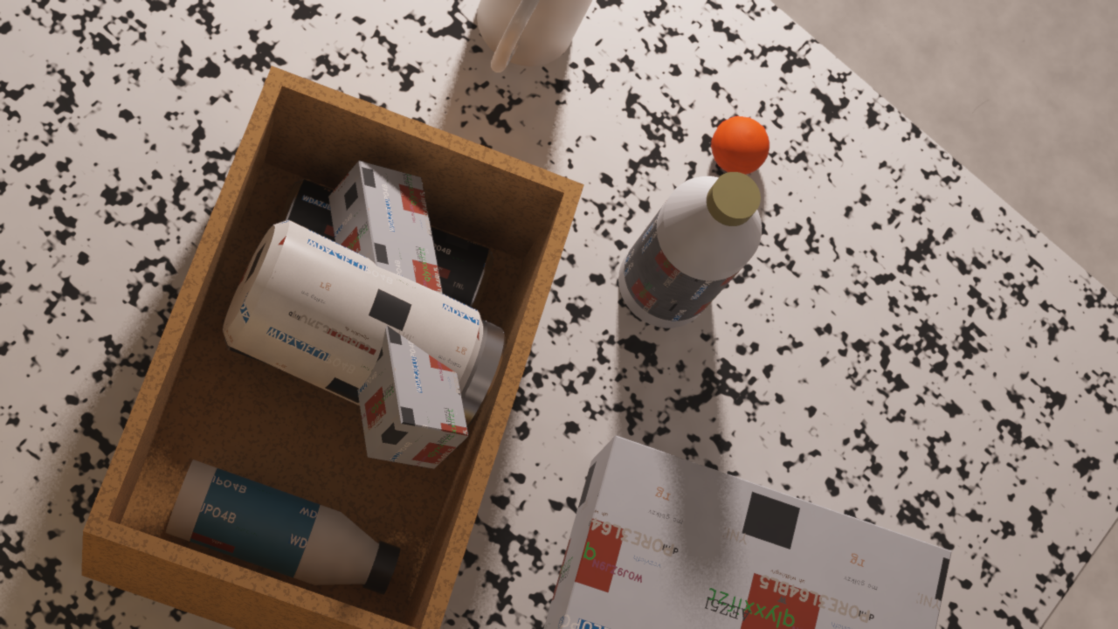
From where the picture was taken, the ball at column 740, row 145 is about 1.34 m away.
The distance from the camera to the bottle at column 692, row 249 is 1.21 m.
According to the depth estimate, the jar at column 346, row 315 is 1.12 m from the camera.
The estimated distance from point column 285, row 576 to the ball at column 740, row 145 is 0.42 m.
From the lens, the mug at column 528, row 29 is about 1.31 m away.
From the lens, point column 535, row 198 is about 1.22 m away.
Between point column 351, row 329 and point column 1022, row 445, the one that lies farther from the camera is point column 1022, row 445.
